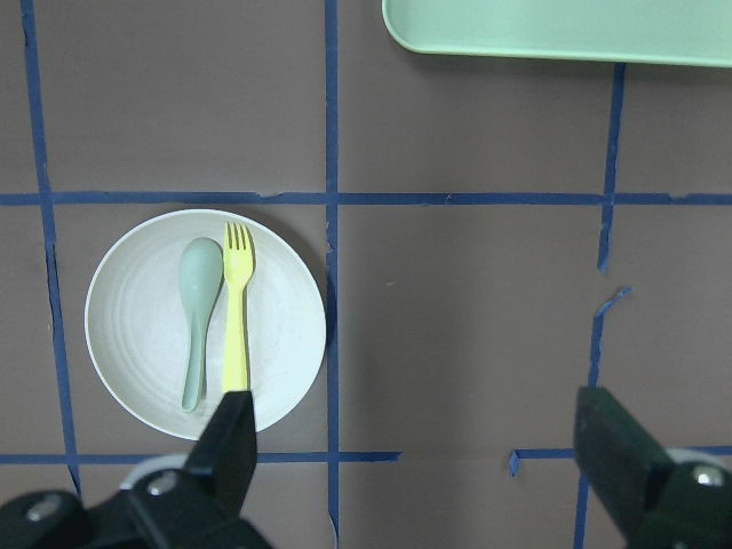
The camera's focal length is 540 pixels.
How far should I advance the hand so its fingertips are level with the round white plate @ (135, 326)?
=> 11.3 in
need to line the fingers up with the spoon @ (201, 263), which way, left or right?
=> left
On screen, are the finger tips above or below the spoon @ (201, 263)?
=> below
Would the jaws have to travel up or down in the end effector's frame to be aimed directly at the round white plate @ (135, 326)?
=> down
